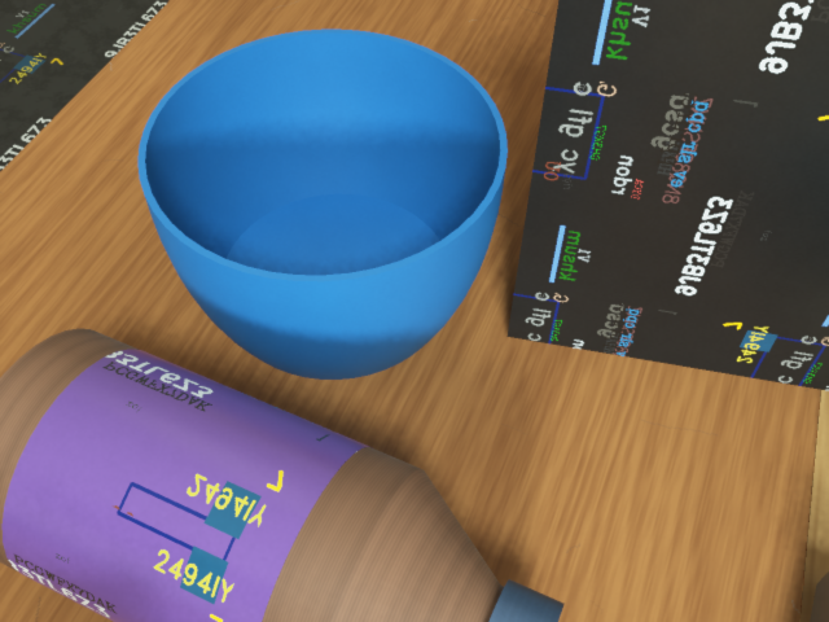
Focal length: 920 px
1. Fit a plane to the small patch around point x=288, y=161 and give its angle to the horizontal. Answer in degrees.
72°
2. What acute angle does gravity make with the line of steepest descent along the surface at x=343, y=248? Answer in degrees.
90°
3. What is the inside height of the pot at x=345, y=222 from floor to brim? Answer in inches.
2.3 inches
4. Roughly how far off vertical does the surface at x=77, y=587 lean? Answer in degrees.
13°
